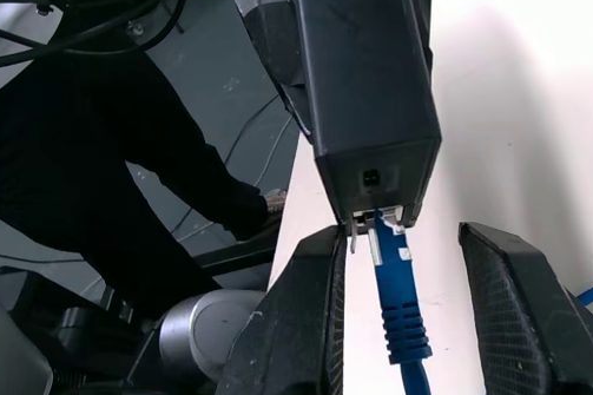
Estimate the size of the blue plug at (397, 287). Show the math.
Real size ≈ 3.1 cm
Edge pixels: (386, 222), (411, 361)
Size in the image = sqrt((411 - 386)^2 + (361 - 222)^2) = 141 px
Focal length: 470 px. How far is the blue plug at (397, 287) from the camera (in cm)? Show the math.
Distance = focal length * real size / size in the image = 470 * 3.1 / 141 = 10.3 cm
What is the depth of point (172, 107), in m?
0.81
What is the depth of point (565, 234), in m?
0.22
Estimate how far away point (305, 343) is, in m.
0.06
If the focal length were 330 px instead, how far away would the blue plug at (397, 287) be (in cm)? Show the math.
Distance = focal length * real size / size in the image = 330 * 3.1 / 141 = 7.3 cm
